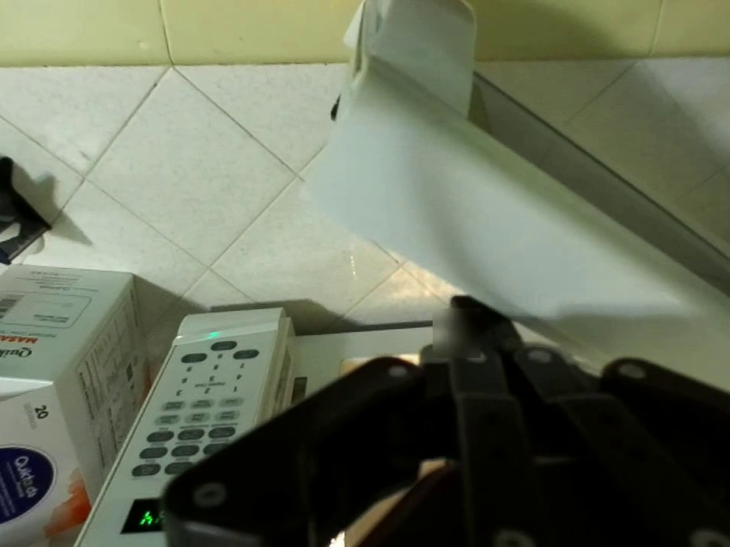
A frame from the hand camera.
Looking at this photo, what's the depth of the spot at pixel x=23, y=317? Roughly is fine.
39 cm

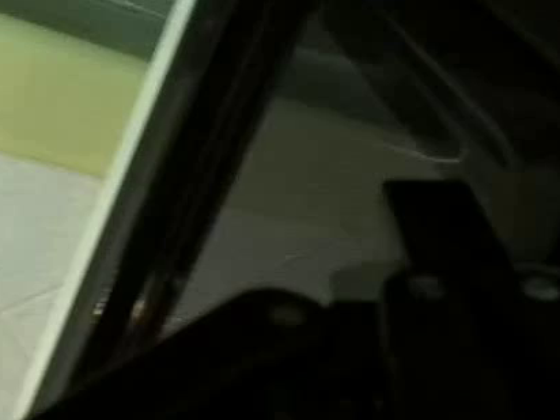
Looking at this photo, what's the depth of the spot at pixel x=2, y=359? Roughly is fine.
46 cm

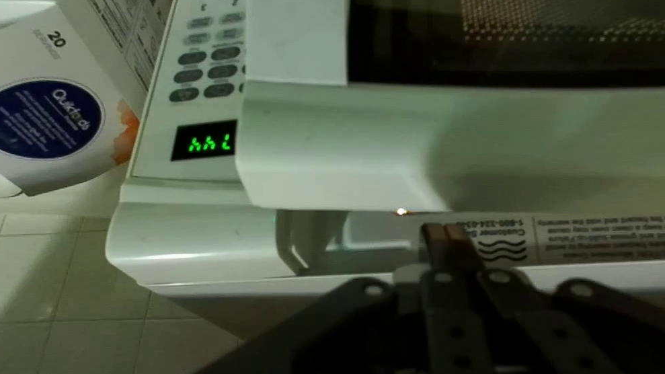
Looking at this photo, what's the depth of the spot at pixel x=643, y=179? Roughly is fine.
14 cm

